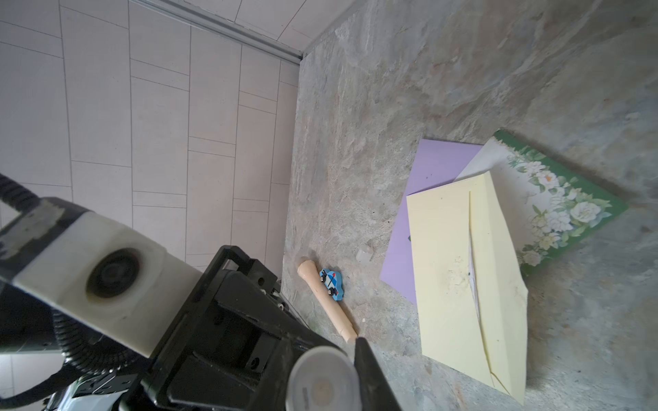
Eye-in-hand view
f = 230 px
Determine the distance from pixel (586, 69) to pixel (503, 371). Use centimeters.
Best guess: 27.8 centimeters.
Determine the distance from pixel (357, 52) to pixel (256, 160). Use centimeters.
Best guess: 42.8 centimeters.
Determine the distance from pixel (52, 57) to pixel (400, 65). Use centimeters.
Best guess: 75.1 centimeters.
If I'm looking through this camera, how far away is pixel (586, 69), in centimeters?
Depth: 20.5 centimeters.
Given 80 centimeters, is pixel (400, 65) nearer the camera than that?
yep
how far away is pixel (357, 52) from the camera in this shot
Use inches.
I'd say 18.7 inches.
